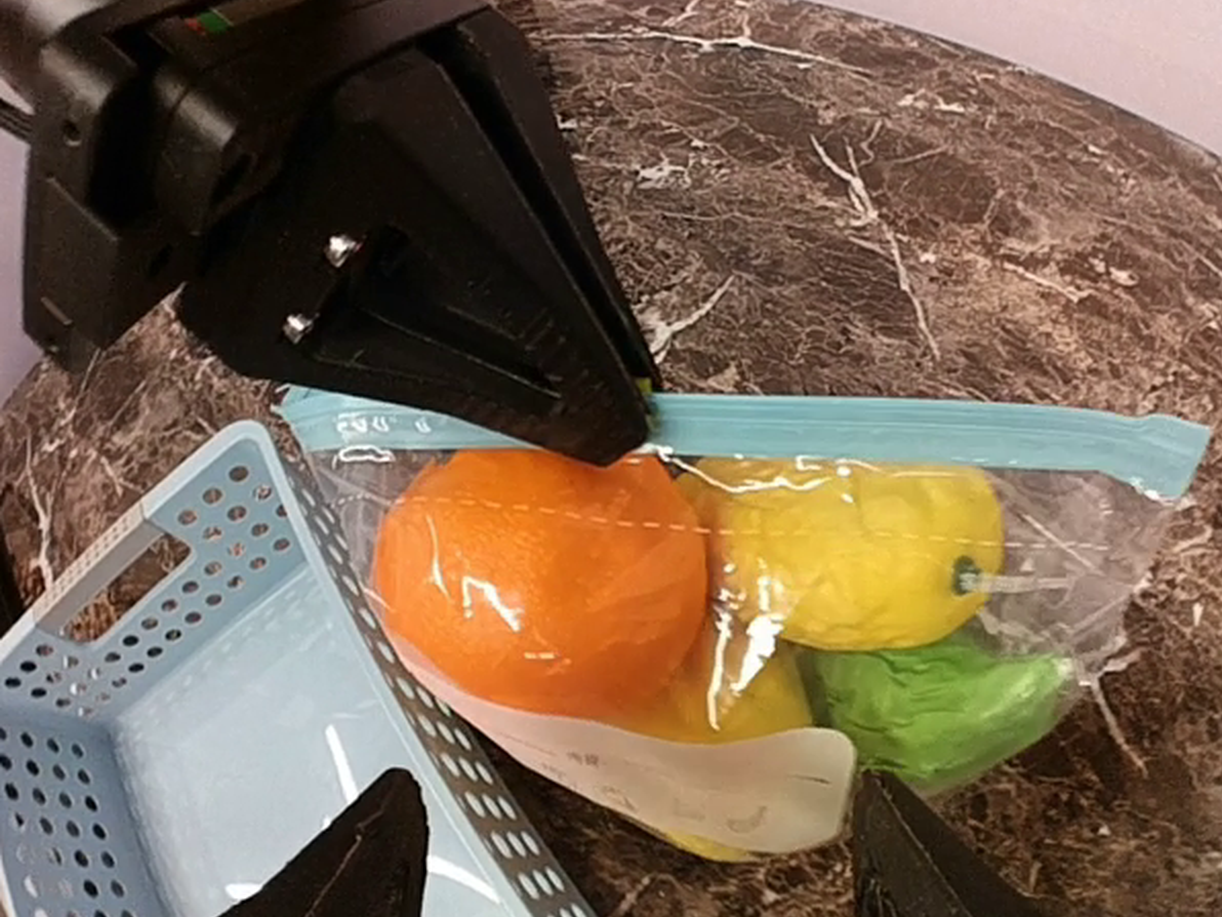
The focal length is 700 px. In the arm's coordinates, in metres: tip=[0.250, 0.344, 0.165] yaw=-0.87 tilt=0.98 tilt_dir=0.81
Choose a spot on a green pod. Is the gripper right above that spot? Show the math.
Green pod: pixel (931, 714)
Going straight down, the gripper lands at: (677, 815)
Error right in the picture ≈ 0.053 m
Error up in the picture ≈ 0.016 m
Picture right, in the arm's axes = (cos(yaw), sin(yaw)) = (cos(-0.87), sin(-0.87)) = (0.645, -0.764)
Picture up, in the arm's axes = (-sin(yaw), cos(yaw)) = (0.764, 0.645)
Move = error right × picture right + error up × picture up = 0.053 × (0.645, -0.764) + 0.016 × (0.764, 0.645) = (0.046, -0.030) m
New position = tip + move = (0.250, 0.344) + (0.046, -0.030) = (0.296, 0.314) m
Distance to move = √(0.046² + (-0.030)²) = 0.055 m
Lined up (within 0.02 m)? 0.055 ≥ 0.02, so no
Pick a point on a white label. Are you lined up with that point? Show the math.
White label: pixel (771, 792)
Going straight down, the gripper lands at: (677, 815)
Error right in the picture ≈ 0.020 m
Error up in the picture ≈ 0.004 m
Picture right, in the arm's axes = (cos(yaw), sin(yaw)) = (cos(-0.87), sin(-0.87)) = (0.645, -0.764)
Picture up, in the arm's axes = (-sin(yaw), cos(yaw)) = (0.764, 0.645)
Move = error right × picture right + error up × picture up = 0.020 × (0.645, -0.764) + 0.004 × (0.764, 0.645) = (0.016, -0.013) m
New position = tip + move = (0.250, 0.344) + (0.016, -0.013) = (0.266, 0.331) m
Distance to move = √(0.016² + (-0.013)²) = 0.021 m
Lined up (within 0.02 m)? 0.021 ≥ 0.02, so no
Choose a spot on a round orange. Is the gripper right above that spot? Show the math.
Round orange: pixel (544, 575)
Going straight down, the gripper lands at: (677, 815)
Error right in the picture ≈ -0.018 m
Error up in the picture ≈ 0.041 m
Picture right, in the arm's axes = (cos(yaw), sin(yaw)) = (cos(-0.87), sin(-0.87)) = (0.645, -0.764)
Picture up, in the arm's axes = (-sin(yaw), cos(yaw)) = (0.764, 0.645)
Move = error right × picture right + error up × picture up = -0.018 × (0.645, -0.764) + 0.041 × (0.764, 0.645) = (0.020, 0.040) m
New position = tip + move = (0.250, 0.344) + (0.020, 0.040) = (0.270, 0.384) m
Distance to move = √(0.020² + 0.040²) = 0.045 m
Lined up (within 0.02 m)? 0.045 ≥ 0.02, so no
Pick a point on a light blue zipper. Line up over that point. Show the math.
Light blue zipper: pixel (1155, 452)
Going straight down, the gripper lands at: (677, 815)
Error right in the picture ≈ 0.094 m
Error up in the picture ≈ 0.049 m
Picture right, in the arm's axes = (cos(yaw), sin(yaw)) = (cos(-0.87), sin(-0.87)) = (0.645, -0.764)
Picture up, in the arm's axes = (-sin(yaw), cos(yaw)) = (0.764, 0.645)
Move = error right × picture right + error up × picture up = 0.094 × (0.645, -0.764) + 0.049 × (0.764, 0.645) = (0.098, -0.040) m
New position = tip + move = (0.250, 0.344) + (0.098, -0.040) = (0.348, 0.304) m
Distance to move = √(0.098² + (-0.040)²) = 0.106 m
Lined up before the move (within 0.02 m)? 0.106 ≥ 0.02, so no
